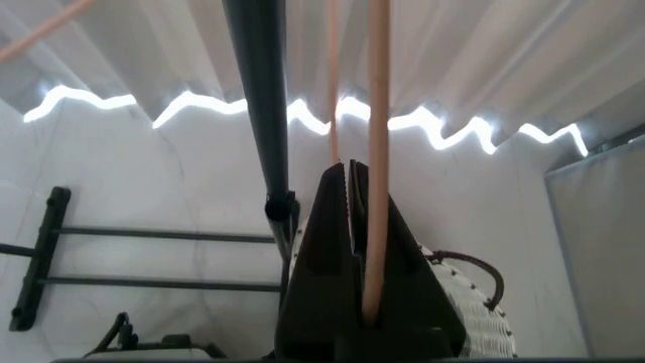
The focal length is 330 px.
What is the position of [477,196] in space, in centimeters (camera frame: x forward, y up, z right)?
(111.6, -5.0, 53.8)

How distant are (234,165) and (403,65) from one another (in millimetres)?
608

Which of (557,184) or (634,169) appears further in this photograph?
(557,184)

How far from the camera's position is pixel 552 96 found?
0.91 meters

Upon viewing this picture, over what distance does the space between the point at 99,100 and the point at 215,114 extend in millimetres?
388

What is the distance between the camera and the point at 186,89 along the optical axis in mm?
1058

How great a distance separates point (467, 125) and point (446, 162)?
0.474ft

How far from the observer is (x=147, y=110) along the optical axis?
106.3cm

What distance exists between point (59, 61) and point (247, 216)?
70.3 cm

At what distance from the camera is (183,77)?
100.2 centimetres

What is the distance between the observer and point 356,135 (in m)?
1.15

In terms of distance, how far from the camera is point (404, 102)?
3.466ft

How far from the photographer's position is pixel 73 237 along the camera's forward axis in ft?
3.20

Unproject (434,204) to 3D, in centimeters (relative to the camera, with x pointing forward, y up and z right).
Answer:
(109.9, -7.6, 38.5)

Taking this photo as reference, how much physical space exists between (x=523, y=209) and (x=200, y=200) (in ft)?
3.60

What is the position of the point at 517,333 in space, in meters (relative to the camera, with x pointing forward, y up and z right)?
(1.006, -0.474, 0.615)

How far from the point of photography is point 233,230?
40.30 inches

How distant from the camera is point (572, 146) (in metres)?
1.16

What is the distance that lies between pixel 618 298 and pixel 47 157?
1.79m
